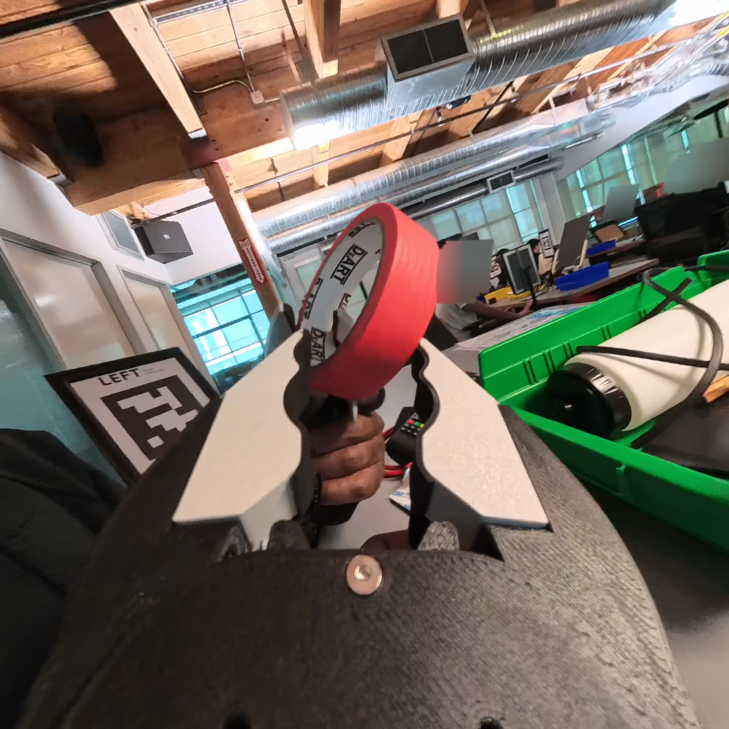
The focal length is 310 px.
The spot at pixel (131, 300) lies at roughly 305.3 centimetres from the camera.
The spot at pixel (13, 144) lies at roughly 218.7 centimetres from the camera.
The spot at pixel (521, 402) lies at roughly 30.1 centimetres from the camera.
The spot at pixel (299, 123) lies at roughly 241.3 centimetres from the camera.
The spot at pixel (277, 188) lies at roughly 451.3 centimetres from the camera.
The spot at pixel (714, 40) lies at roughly 398.1 centimetres from the camera.
